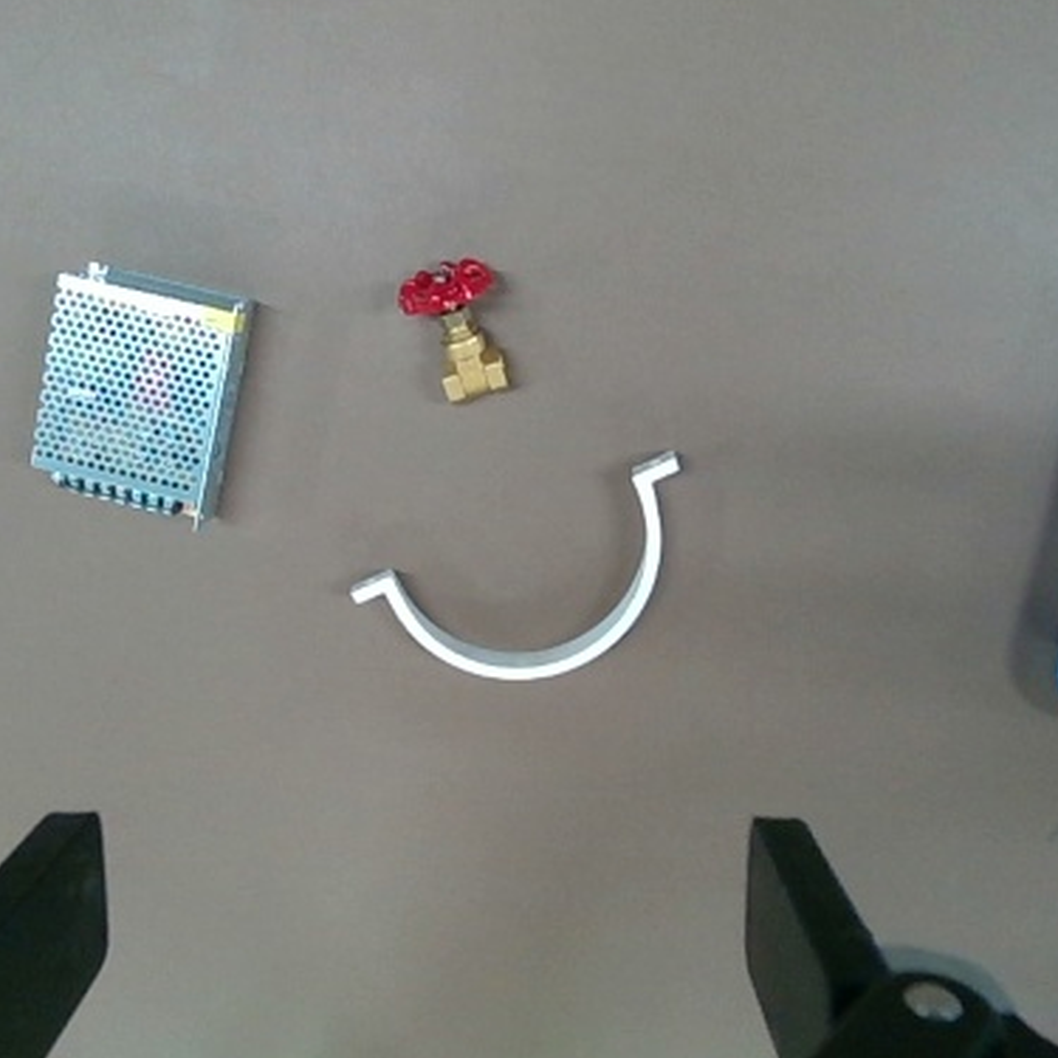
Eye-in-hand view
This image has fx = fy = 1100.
Is the perforated metal box at (142,351) wider than 62 mm in width? Return JSON. -> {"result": true}
Moving the white curved clip at (506,664) horizontally to reach the perforated metal box at (142,351): right or left? Return JSON. -> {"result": "left"}
With respect to the valve at (444,294), does the white curved clip at (506,664) appear down or up in the frame? Return JSON. -> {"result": "down"}
The valve at (444,294) is where the perforated metal box at (142,351) has to end up. Which way does it move, left or right? Return JSON. -> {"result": "right"}
Which way, up or down in the image, would the white curved clip at (506,664) have to slide to end up at the perforated metal box at (142,351)? Return JSON. -> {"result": "up"}
